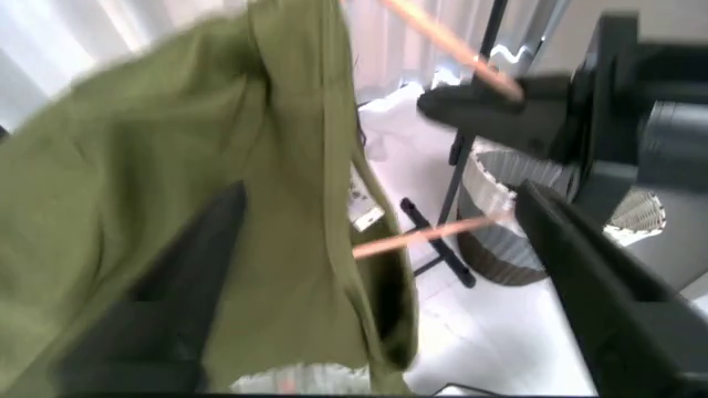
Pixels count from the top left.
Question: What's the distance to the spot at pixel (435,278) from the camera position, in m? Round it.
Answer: 1.27 m

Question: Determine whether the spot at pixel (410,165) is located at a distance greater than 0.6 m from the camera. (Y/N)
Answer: Y

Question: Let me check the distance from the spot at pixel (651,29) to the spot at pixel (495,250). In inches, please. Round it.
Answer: 39 in

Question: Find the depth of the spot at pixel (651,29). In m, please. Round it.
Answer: 1.25 m

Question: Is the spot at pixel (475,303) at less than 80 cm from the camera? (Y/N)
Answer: N

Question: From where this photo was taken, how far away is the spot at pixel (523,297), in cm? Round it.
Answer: 121 cm

